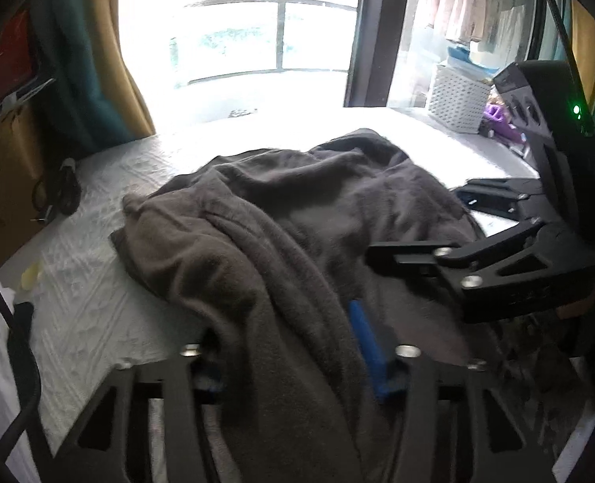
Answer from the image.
From the viewpoint of this shot, is the spot at x=388, y=44 under 20 cm away? True or false?
false
Depth to the spot at x=308, y=429, please.
6.8 cm
At what distance from the camera does the spot at x=290, y=121 appear?
30.1 cm
